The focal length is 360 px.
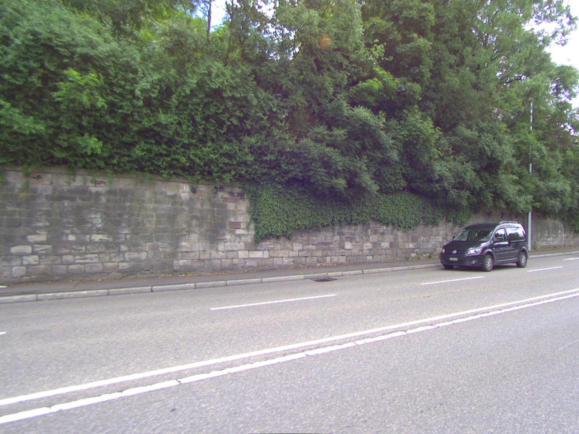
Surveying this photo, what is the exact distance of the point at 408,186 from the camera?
17362mm

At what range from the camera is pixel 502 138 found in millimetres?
18605

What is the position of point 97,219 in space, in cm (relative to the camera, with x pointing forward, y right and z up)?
(1001, -537, -7)

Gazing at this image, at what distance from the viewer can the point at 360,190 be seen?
1476 centimetres

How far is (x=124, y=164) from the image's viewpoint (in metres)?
10.2

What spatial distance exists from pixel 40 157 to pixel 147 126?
2.87 m

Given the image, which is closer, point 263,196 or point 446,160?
point 263,196

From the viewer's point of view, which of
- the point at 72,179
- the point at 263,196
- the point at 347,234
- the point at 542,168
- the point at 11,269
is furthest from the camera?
the point at 542,168

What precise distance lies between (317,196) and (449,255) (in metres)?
5.98

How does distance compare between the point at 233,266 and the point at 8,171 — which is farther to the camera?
the point at 233,266

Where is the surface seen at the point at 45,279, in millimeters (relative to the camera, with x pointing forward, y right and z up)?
(9272, -6316, -1542)

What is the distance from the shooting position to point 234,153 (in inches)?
456

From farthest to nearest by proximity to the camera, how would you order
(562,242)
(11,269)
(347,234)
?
(562,242) > (347,234) > (11,269)

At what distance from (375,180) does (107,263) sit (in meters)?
10.3

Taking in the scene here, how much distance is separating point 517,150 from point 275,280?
18.9 meters

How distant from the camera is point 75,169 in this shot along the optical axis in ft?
32.3

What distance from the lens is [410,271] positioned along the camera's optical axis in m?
12.3

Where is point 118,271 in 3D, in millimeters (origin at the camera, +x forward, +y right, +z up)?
(10159, -4864, -1475)

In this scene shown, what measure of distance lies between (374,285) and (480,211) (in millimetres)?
14231

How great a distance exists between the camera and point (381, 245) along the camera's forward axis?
1555 cm

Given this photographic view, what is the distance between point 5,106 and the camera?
8687 millimetres

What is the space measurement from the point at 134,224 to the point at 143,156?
76.6 inches

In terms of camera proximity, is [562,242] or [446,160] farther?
[562,242]
